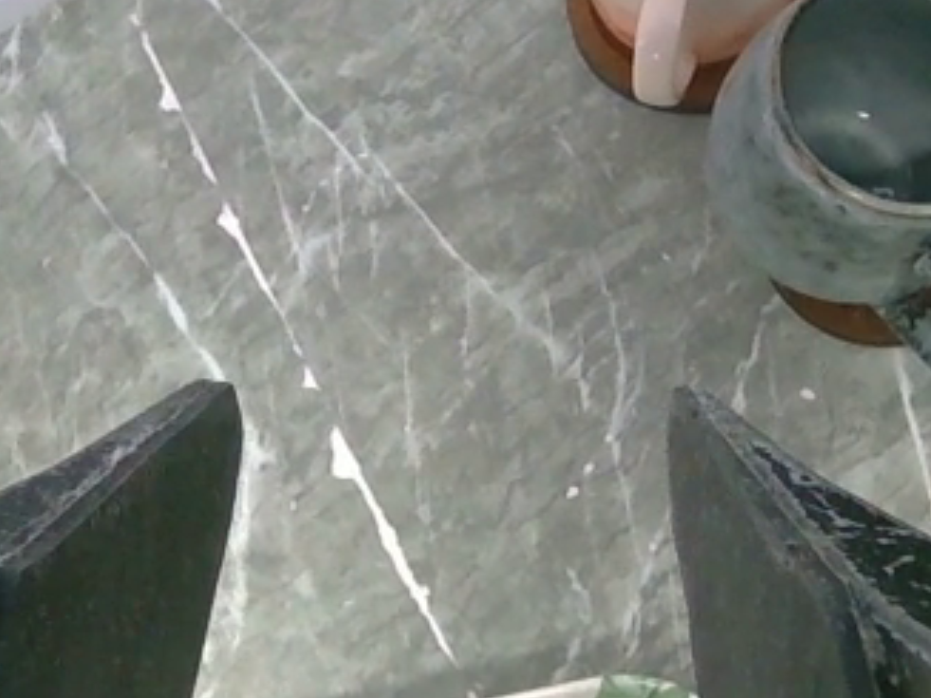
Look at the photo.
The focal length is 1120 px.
> Assume the gripper stays where it is. Does the dark brown coaster at pixel (x=607, y=58) need to move right to align with it?
(A) Yes (B) No
B
> Looking at this image, if the gripper moves 650 mm forward, will the fingertips stop short of the dark brown coaster at pixel (x=607, y=58)?
(A) Yes (B) No
B
